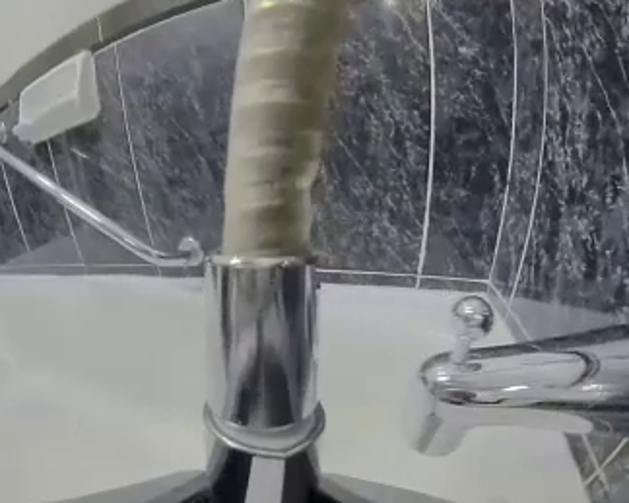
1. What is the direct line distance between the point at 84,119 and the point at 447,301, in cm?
Close to 67.7 cm.
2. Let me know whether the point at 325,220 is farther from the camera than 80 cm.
no
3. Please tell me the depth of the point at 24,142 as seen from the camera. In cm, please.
Looks like 47.6 cm.
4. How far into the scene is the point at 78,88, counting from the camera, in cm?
39.4 cm.
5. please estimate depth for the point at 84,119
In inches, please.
Estimated at 17.0 in.
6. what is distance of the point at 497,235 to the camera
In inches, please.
Maybe 15.7 in.
